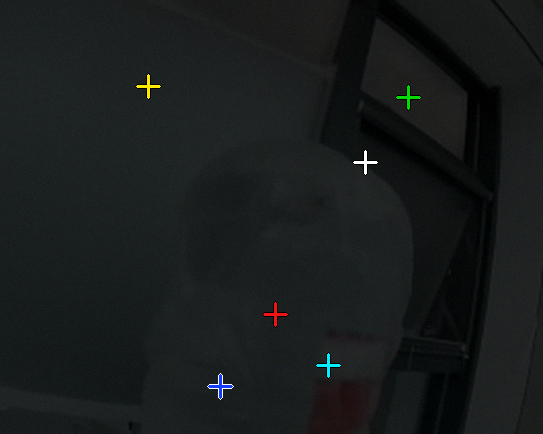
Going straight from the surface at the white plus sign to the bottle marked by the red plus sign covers 1.002 m.
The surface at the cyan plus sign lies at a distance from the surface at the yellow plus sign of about 0.959 m.
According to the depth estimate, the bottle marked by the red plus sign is 0.214 m from the camera.
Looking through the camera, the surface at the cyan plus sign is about 0.204 m away.
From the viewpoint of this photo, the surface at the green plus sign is 1.338 m away.
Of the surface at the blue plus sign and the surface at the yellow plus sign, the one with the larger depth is the surface at the yellow plus sign.
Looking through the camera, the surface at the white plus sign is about 1.116 m away.
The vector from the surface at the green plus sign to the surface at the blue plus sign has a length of 1.481 m.
